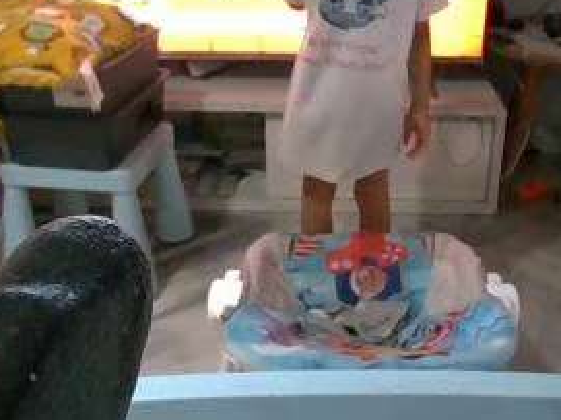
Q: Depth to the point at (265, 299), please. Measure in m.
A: Around 1.193 m.
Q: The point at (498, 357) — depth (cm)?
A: 99.4 cm or so.
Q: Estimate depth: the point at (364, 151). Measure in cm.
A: 139.9 cm from the camera.
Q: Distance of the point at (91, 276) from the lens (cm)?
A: Depth: 8.8 cm.
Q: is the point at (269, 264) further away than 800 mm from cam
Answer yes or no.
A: Yes
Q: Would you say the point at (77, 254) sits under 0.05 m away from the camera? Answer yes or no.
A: No
